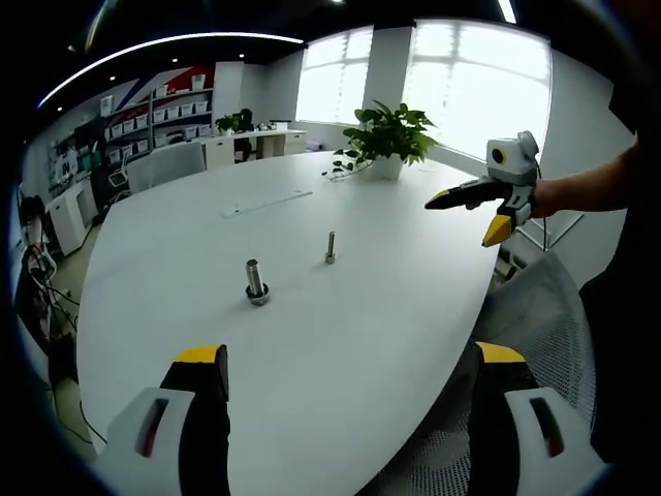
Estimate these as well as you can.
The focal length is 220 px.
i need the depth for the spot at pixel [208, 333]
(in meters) 0.235
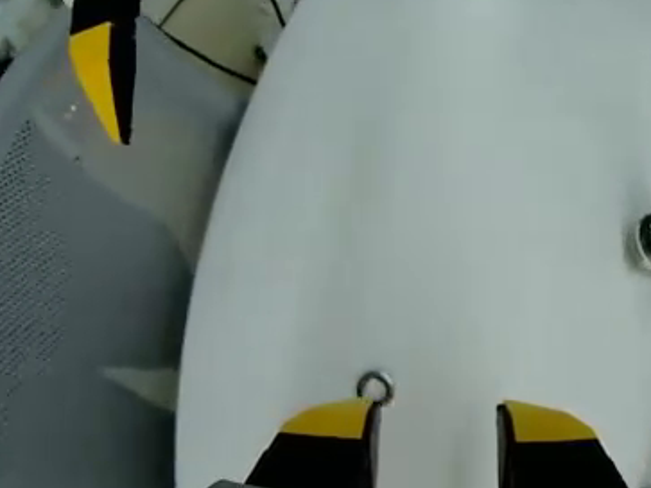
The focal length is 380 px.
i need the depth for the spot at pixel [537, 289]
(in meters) 0.174
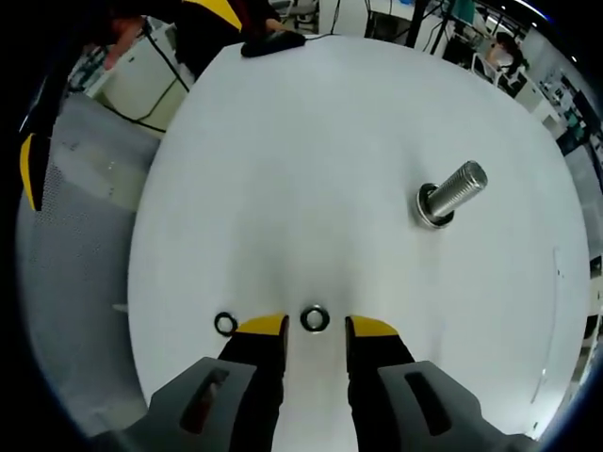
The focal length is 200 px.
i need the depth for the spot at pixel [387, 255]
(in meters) 0.134
